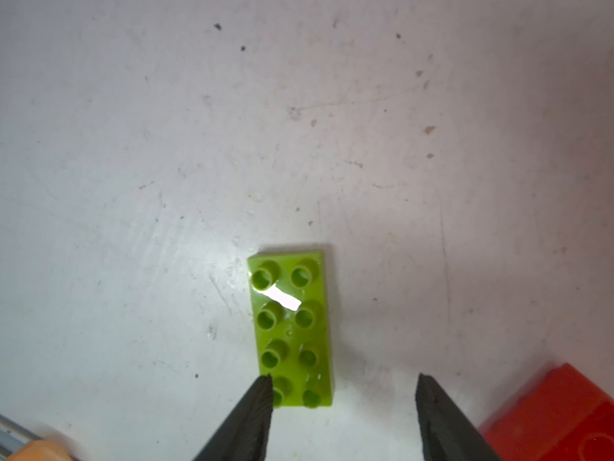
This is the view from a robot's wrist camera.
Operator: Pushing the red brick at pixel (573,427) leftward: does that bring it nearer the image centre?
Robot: yes
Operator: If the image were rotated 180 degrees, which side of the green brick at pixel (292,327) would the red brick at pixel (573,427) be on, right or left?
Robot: left
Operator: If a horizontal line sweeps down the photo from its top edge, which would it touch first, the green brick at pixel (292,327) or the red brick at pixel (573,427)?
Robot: the green brick
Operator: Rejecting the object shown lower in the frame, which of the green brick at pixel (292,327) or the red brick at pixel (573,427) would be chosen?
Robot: the green brick
